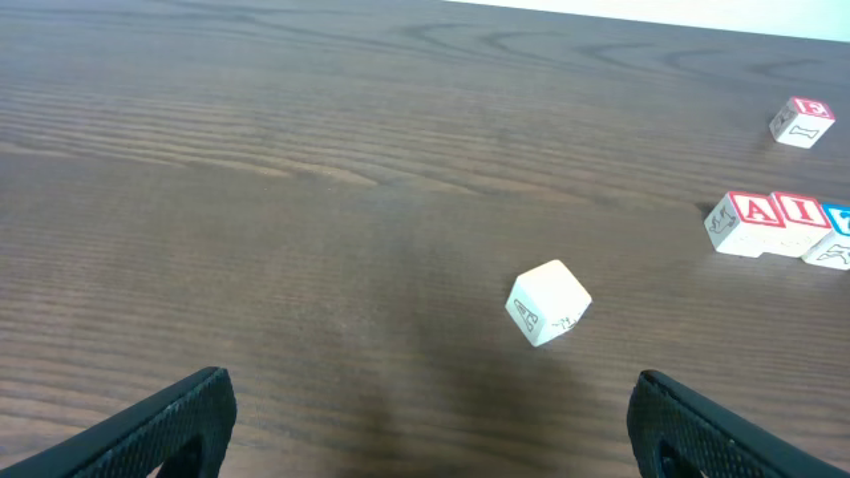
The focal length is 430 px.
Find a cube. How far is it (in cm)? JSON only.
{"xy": [745, 221], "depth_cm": 27.3}
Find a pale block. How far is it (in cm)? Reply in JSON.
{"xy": [806, 230], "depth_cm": 27.5}
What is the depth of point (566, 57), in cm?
46.1
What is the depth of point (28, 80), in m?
0.358
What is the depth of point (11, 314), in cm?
22.5
